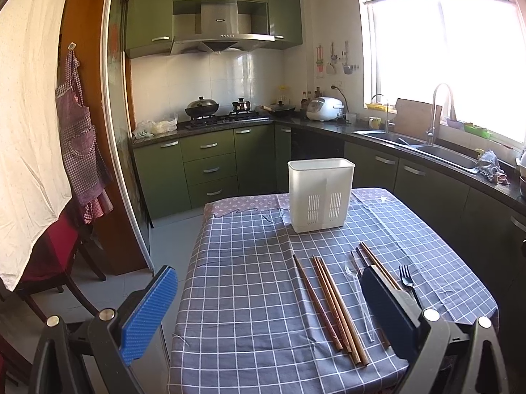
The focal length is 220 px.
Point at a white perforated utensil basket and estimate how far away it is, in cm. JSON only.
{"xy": [319, 184], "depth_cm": 45.9}
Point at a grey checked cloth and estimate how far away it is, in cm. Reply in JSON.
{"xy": [253, 347], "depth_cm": 26.8}
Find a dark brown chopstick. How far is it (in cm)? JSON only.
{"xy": [305, 280], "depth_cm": 37.9}
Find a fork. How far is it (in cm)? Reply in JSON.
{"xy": [404, 270], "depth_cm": 37.1}
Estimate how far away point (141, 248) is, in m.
1.24
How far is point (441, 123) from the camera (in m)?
1.06
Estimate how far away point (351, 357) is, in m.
0.24
